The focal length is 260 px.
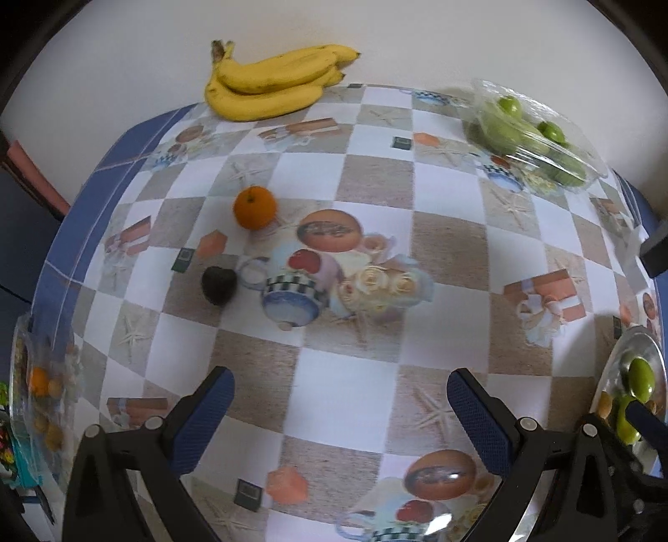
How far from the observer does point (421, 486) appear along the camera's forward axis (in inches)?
5.13

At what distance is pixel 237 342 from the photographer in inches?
6.86

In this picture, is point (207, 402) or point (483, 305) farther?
point (483, 305)

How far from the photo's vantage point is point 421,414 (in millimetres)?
149

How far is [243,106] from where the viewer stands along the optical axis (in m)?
0.251

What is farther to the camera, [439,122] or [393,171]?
[439,122]

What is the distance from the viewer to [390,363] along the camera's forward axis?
0.534 feet

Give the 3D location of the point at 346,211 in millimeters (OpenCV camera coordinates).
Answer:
(6, -68, 205)

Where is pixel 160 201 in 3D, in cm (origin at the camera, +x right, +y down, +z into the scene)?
(-20.9, -10.8, 23.4)

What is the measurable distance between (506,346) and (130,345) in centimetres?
31.9

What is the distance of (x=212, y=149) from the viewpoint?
25.7 cm

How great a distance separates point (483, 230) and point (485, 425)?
17.1cm

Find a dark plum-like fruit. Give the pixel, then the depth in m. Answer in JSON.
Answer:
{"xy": [218, 284], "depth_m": 0.168}

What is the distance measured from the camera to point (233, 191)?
0.735 feet

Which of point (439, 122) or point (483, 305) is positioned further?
point (439, 122)

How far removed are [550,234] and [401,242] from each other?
16.3 cm

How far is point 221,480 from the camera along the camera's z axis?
137mm

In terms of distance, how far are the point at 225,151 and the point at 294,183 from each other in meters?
0.119
